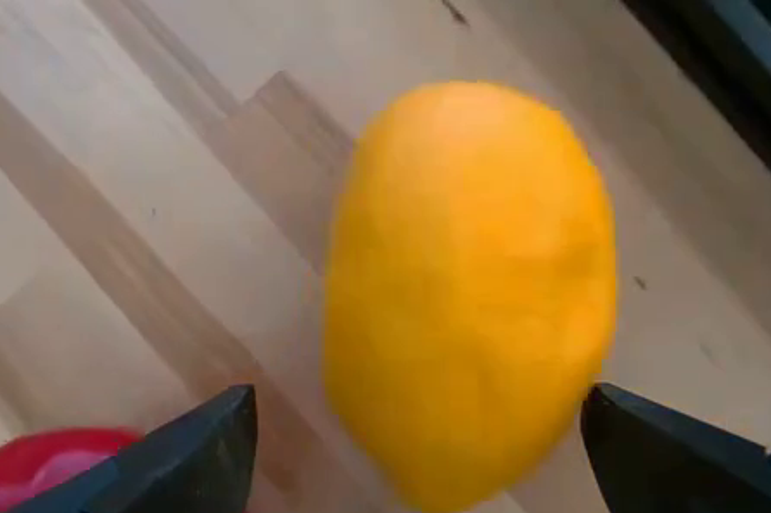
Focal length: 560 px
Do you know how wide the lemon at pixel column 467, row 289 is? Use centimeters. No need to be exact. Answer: 5 cm
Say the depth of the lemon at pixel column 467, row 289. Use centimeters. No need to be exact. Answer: 10 cm
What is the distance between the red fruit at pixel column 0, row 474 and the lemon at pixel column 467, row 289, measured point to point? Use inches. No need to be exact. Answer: 4 in
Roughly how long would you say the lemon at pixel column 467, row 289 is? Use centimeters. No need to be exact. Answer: 8 cm
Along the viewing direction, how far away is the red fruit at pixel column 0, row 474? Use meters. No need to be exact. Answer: 0.10 m
